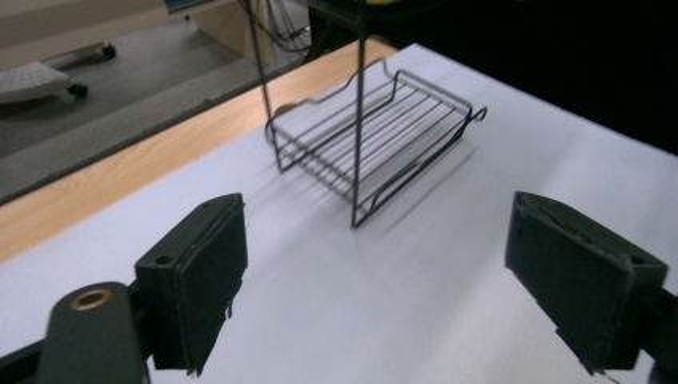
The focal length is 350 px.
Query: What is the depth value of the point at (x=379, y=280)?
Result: 29.5 cm
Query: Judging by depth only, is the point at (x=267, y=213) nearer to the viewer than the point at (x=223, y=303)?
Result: No
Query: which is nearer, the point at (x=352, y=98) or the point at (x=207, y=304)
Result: The point at (x=207, y=304)
